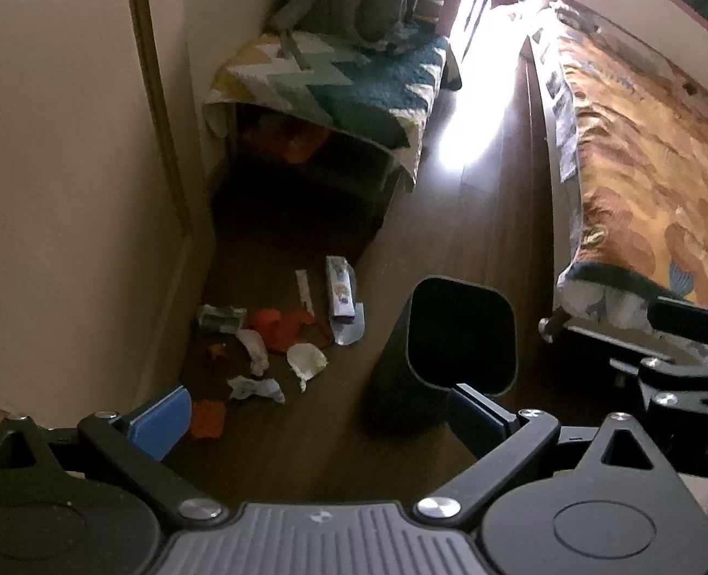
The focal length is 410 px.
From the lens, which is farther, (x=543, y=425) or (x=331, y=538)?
(x=543, y=425)

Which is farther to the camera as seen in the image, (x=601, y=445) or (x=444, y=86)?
(x=444, y=86)

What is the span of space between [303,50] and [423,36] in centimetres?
43.6

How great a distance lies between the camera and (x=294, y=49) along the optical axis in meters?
1.020

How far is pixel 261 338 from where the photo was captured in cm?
99.9

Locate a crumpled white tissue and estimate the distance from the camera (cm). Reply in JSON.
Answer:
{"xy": [256, 388], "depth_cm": 94.0}

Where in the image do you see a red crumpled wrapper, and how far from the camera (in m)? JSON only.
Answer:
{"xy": [282, 329], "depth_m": 1.023}

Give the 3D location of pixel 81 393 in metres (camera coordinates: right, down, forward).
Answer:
(-0.402, 0.158, 0.511)

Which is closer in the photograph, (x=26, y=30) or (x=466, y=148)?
(x=26, y=30)

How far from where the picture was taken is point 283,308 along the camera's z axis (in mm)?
1048

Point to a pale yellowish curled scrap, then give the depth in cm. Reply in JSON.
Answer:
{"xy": [306, 362], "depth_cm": 99.7}

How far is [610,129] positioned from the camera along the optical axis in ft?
3.482

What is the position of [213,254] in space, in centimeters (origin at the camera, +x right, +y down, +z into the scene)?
(-37.4, -8.8, 107.2)

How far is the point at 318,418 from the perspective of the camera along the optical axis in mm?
938

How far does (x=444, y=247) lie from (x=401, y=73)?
0.518 meters

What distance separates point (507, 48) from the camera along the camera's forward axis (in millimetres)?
2070

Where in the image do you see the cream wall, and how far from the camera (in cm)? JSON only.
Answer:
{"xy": [25, 173], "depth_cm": 32.5}

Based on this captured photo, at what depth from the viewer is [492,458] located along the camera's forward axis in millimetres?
78

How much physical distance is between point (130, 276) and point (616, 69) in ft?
6.691

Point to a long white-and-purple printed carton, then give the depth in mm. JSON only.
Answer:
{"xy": [339, 290], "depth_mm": 1077}

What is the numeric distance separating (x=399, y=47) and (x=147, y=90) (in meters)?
0.809

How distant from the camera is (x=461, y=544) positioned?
0.053 meters

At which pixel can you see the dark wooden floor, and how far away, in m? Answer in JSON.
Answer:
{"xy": [460, 201], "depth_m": 1.322}
